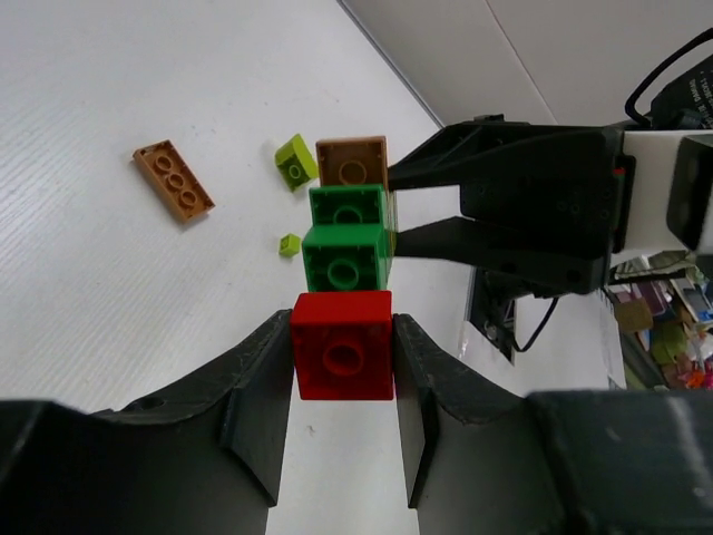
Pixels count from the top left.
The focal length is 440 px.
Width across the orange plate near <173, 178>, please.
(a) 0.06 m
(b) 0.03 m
b
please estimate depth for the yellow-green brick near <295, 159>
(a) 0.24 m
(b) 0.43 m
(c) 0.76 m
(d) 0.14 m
b
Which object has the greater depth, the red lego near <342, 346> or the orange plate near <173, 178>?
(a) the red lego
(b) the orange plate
b
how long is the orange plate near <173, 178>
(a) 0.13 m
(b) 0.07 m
b
